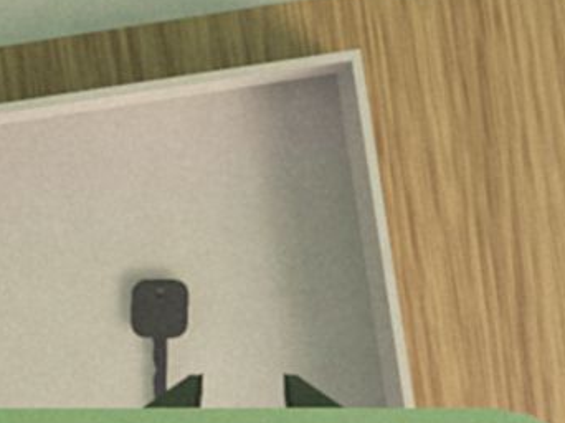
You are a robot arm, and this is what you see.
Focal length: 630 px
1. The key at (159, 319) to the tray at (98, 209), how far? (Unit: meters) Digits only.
0.049
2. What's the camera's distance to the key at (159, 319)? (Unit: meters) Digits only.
0.246
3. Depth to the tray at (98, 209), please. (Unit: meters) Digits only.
0.244
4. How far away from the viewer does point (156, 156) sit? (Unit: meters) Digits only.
0.245
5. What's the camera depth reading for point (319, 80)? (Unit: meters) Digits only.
0.248
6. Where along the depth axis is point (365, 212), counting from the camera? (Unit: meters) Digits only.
0.237
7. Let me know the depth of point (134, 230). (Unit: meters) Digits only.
0.246
